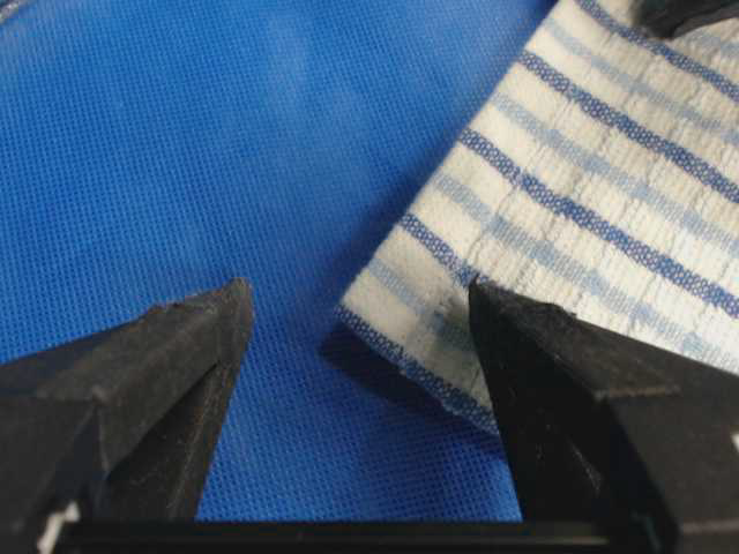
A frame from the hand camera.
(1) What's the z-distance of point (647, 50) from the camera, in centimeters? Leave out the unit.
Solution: 19
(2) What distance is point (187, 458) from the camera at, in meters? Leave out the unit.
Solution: 0.13
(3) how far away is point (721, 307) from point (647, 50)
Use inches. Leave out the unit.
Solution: 3
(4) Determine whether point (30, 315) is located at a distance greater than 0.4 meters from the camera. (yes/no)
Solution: No
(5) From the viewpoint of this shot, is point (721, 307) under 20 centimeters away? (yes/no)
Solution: Yes
